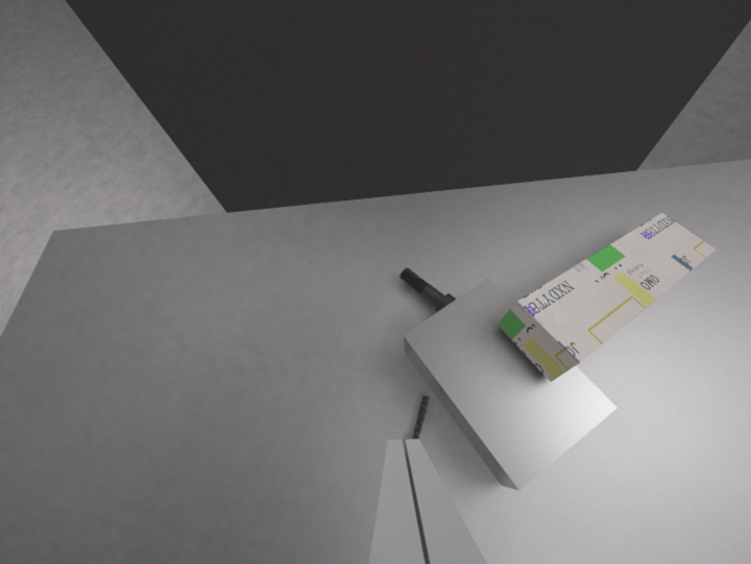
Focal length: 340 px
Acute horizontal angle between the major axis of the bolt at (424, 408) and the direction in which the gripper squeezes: 71°
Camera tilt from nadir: 28°
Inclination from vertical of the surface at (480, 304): 90°
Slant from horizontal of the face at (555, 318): 17°
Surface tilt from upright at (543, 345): 17°
